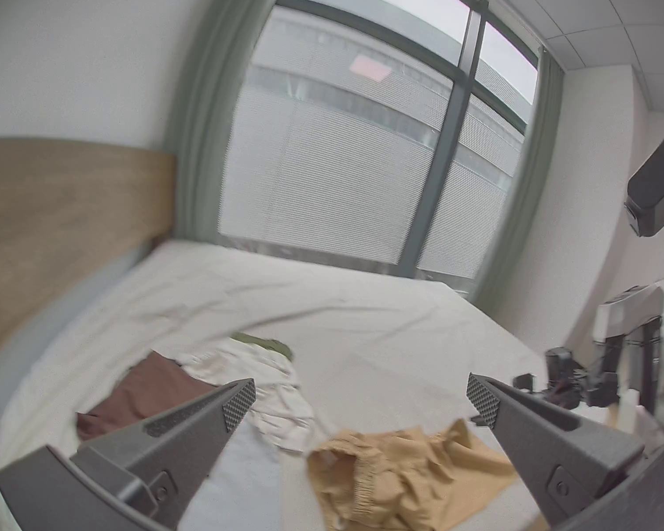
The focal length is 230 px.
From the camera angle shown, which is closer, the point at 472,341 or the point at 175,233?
the point at 472,341

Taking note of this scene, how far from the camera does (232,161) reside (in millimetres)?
1230

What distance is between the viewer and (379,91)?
4.098 feet

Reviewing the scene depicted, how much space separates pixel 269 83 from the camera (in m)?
1.12

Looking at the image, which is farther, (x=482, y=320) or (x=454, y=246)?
(x=454, y=246)

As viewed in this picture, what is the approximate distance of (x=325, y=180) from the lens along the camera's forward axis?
1398mm

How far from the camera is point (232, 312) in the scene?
72.8 centimetres

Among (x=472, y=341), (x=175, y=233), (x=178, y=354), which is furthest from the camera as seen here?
(x=175, y=233)

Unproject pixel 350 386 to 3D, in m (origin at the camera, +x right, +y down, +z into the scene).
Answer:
(0.045, 0.325, 0.567)

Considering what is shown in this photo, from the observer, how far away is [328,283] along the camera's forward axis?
1173 mm

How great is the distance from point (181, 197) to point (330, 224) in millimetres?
906

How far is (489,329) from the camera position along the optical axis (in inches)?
42.92

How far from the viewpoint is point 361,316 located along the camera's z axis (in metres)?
0.93

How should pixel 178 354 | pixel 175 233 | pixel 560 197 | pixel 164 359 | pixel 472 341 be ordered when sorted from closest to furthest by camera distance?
pixel 164 359 → pixel 178 354 → pixel 472 341 → pixel 175 233 → pixel 560 197

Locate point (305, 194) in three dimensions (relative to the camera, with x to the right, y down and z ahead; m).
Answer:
(-0.173, -0.443, 1.398)

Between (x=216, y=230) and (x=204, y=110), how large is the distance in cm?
65.2

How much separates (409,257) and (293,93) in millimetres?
1367

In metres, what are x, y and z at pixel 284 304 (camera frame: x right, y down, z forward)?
(-0.185, 0.149, 0.872)

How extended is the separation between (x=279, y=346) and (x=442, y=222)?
4.943 ft

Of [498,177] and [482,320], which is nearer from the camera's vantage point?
[482,320]

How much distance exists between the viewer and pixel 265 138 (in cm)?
123.1

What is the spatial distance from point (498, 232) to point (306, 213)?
5.164ft

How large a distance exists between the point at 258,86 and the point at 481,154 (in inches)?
65.41
